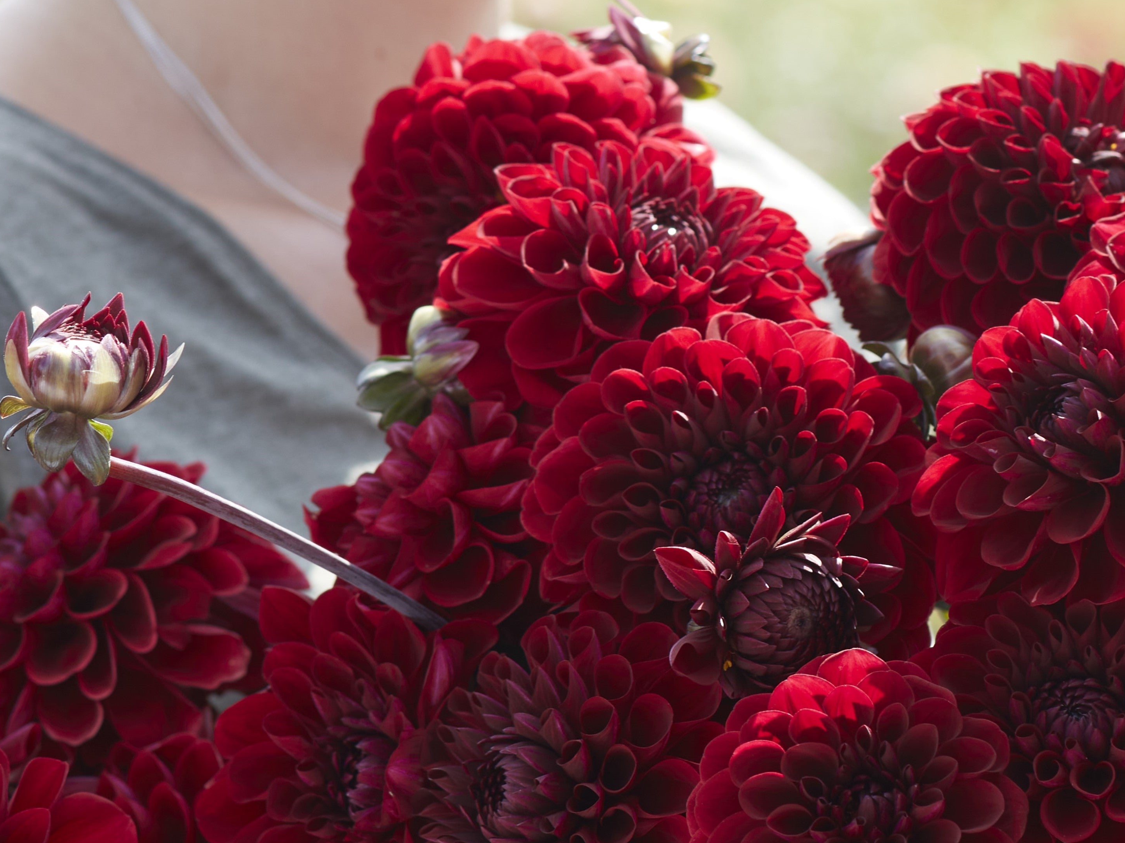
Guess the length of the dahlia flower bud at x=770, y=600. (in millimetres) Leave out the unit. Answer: 55
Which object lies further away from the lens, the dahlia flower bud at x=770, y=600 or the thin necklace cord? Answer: thin necklace cord
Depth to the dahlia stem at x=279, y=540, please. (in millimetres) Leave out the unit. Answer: 715
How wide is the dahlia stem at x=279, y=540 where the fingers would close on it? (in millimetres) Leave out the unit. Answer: 5
